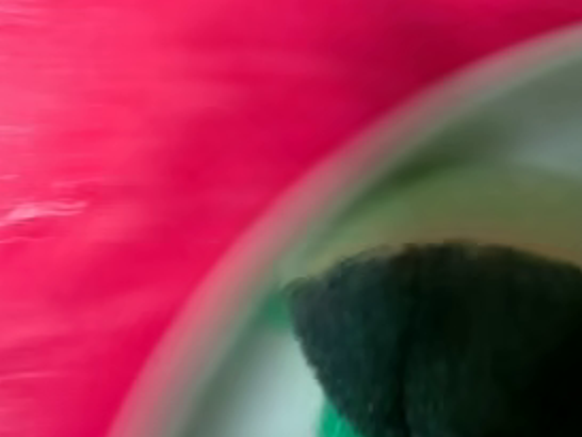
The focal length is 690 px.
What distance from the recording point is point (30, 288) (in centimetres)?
10.2

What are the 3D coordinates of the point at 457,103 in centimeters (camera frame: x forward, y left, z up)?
(9.8, -2.4, 1.7)

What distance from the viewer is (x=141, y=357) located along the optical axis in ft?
0.34

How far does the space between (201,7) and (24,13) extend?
0.071 ft

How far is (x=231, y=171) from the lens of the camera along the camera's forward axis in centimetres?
10.1

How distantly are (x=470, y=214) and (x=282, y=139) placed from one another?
0.03 m

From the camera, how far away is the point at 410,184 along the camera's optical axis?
0.325ft

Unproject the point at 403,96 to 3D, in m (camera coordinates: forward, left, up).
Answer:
(0.101, -0.017, 0.018)

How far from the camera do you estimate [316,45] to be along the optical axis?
9.9 centimetres

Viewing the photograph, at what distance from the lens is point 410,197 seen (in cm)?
9.9

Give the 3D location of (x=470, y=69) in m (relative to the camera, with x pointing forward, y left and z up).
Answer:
(0.100, -0.027, 0.022)

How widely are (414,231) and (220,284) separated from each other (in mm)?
28

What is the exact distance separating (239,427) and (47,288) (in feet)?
0.11

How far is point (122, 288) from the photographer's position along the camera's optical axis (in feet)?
0.34

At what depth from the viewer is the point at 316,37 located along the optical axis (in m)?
0.10

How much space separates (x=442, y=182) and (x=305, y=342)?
0.099 feet

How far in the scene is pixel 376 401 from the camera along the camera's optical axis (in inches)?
3.77

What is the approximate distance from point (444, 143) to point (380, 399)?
37 mm
